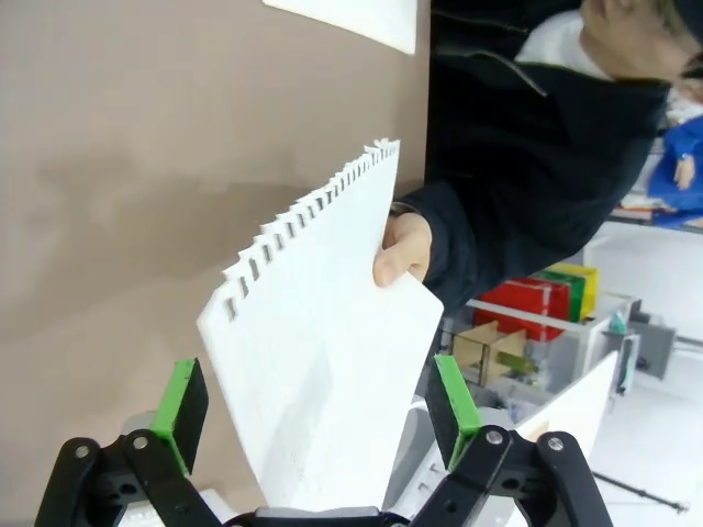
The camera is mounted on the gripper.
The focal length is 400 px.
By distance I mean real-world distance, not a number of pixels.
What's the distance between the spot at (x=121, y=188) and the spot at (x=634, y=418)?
It comes to 3907 millimetres.

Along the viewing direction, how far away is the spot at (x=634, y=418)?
Somewhere near 2760 millimetres.

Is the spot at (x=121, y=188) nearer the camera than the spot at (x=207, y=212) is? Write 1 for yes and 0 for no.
1

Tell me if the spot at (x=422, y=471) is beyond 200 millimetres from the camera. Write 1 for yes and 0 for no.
1

